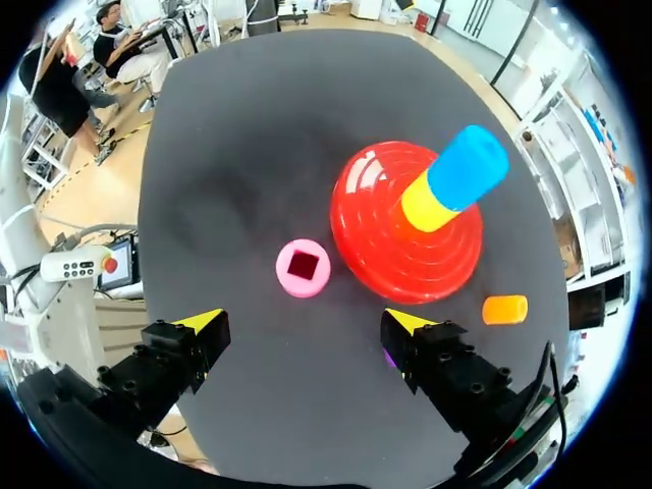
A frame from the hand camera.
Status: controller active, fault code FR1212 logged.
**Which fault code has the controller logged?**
The controller has logged fault code FR1212.

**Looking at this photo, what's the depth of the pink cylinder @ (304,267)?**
136 millimetres

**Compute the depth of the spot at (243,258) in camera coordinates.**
189 millimetres

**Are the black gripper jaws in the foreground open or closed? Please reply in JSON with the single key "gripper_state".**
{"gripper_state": "open"}

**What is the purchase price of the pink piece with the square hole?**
The purchase price of that piece cannot be determined from the photograph.

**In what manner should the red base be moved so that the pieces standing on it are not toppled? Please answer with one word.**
Slowly

